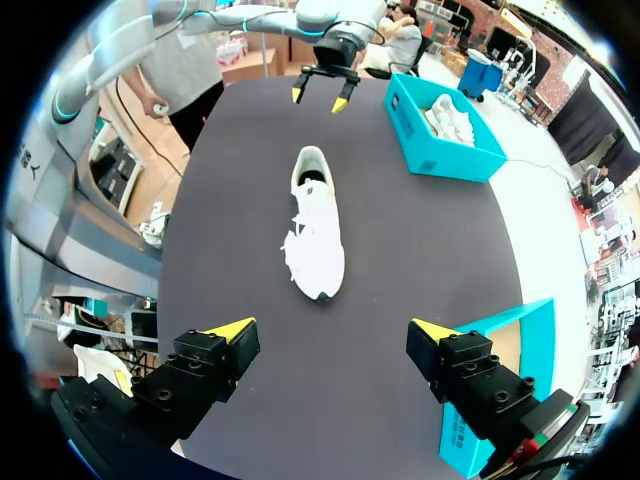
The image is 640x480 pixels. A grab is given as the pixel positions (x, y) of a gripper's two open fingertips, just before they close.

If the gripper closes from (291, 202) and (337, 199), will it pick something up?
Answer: Yes

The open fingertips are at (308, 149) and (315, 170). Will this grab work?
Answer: Yes

